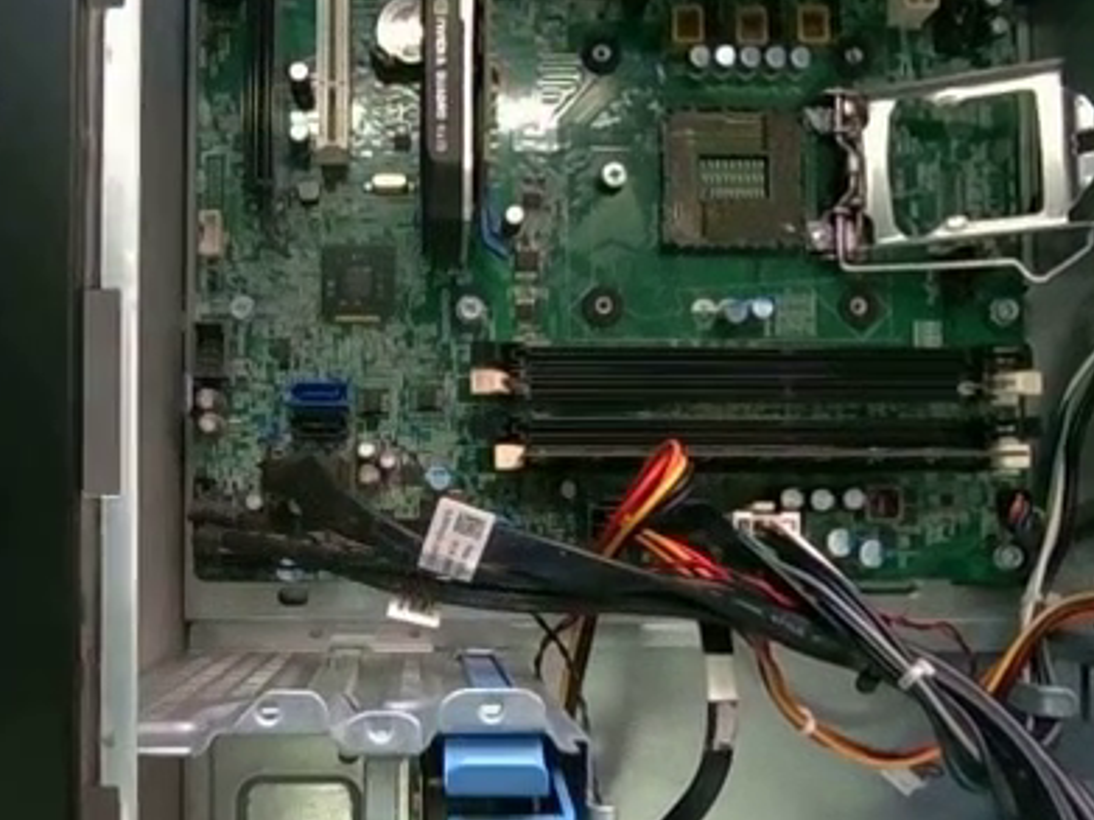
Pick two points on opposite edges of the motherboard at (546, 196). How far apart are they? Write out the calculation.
Actual span ≈ 23.9 cm
Edges: (196, 192), (1029, 203)
Span in pixels = √((1029 - 196)² + (203 - 192)²) = 833 px
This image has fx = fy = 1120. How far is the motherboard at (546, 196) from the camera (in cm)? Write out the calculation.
Depth = focal length × actual span / span in pixels = 1120 × 23.9 / 833 = 32.1 cm
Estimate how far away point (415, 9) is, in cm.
31.9
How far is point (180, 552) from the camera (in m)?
0.32
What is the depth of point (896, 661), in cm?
25.6
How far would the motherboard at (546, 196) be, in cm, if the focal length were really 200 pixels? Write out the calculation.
Depth = focal length × actual span / span in pixels = 200 × 23.9 / 833 = 5.7 cm
